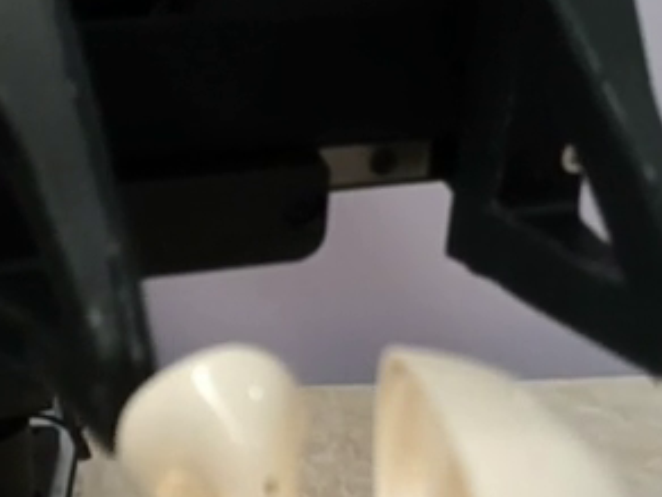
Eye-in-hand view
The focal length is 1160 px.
The camera is separated from pixel (75, 314) by 13 centimeters.
The distance from pixel (75, 314) to pixel (520, 100) is 9 centimeters.
The camera sees pixel (338, 493) at a depth of 69 centimeters.
Pixel (388, 175) has a depth from the camera of 22 centimeters.
Measured from the camera, the closer of pixel (234, 405) and pixel (468, 212) is pixel (234, 405).
From the lens, pixel (141, 339) is about 12 centimeters away.
